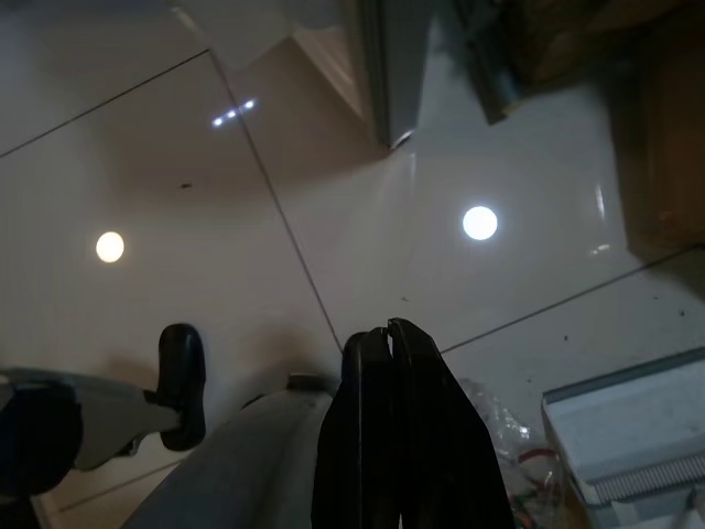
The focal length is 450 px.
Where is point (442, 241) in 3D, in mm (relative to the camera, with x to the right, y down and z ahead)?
(133, -27, 661)

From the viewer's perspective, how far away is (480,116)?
0.65 metres

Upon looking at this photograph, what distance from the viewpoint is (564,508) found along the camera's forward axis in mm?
599

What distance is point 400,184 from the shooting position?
66.7 centimetres

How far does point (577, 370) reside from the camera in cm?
63.6

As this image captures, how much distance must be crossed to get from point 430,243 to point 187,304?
1.287 ft

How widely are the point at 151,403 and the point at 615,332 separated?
0.64m

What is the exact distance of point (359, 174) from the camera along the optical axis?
67.3cm

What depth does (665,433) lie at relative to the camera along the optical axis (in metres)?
0.62

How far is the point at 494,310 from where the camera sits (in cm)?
65.1

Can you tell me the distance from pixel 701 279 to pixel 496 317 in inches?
11.35

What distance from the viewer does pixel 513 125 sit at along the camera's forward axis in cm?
65.1

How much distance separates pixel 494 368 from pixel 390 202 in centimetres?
28.9

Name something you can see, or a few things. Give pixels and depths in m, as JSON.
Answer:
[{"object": "pale floor tiles", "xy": [364, 187], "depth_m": 0.673}]

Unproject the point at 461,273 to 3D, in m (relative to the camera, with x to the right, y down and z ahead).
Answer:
(0.160, 0.021, 0.658)
